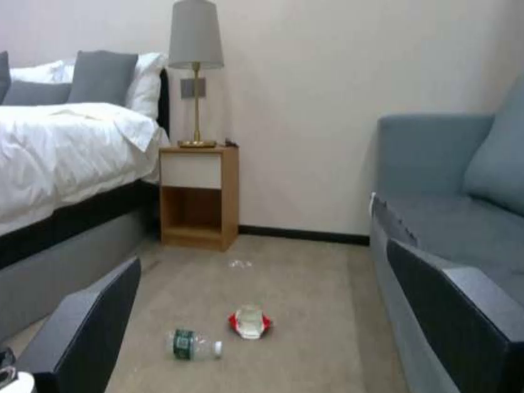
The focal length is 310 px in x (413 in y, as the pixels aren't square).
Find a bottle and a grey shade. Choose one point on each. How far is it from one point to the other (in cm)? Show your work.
Bottle: at (189, 346), depth ≈ 93.6 cm
Grey shade: at (195, 43), depth ≈ 162.0 cm
Difference across the image ≈ 99.0 cm
Depth difference = 162.0 − 93.6 = 68.4 cm
Distance = √(difference across the image² + depth difference²) = √(99.0² + 68.4²) = 120.3 cm
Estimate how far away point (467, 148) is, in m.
1.487
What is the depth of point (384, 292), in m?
1.178
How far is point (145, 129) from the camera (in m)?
1.521
